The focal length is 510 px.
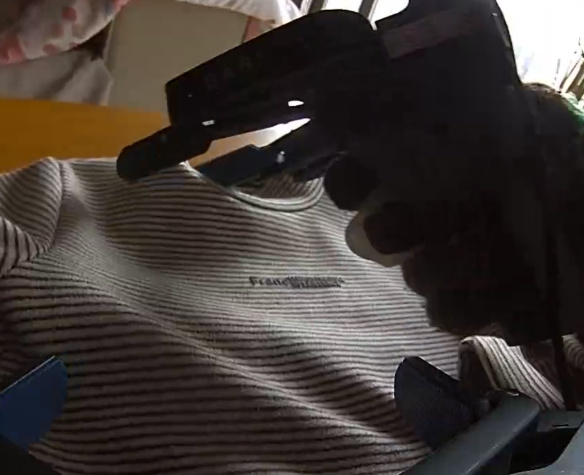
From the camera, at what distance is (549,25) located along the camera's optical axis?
2214mm

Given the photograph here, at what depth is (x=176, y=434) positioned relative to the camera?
141mm

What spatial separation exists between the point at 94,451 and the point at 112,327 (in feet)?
0.125

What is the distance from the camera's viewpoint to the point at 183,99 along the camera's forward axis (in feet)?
0.626

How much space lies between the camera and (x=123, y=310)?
15.0 cm

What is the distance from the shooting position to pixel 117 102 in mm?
832

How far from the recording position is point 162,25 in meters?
0.778

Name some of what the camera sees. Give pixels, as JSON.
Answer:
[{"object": "striped sweater", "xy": [200, 305]}]

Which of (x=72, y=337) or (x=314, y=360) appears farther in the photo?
(x=314, y=360)

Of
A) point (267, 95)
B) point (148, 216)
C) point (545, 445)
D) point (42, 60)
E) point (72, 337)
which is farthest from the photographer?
point (42, 60)

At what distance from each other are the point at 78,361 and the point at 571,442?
128mm

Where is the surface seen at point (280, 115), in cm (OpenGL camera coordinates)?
(-0.4, 4.8, -19.8)

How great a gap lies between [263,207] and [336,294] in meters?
0.058

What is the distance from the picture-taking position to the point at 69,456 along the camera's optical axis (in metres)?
0.129

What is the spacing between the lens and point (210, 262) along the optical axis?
0.702 ft

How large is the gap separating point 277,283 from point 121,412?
10.2 centimetres

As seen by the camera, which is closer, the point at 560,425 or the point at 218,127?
the point at 560,425

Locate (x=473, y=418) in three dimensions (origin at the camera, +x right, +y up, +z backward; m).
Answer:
(0.039, -0.038, -0.099)
